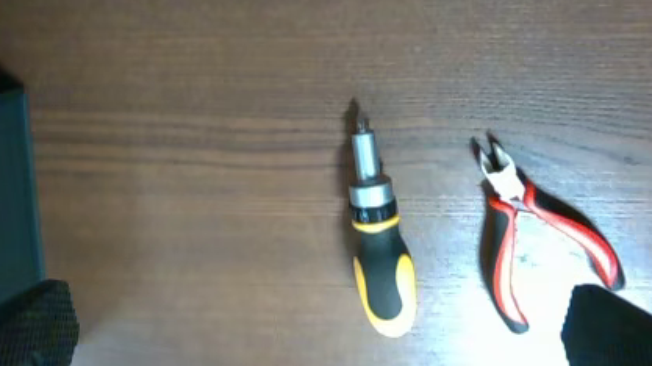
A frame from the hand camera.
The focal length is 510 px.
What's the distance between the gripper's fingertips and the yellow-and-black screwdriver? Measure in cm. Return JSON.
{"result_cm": 16.5}
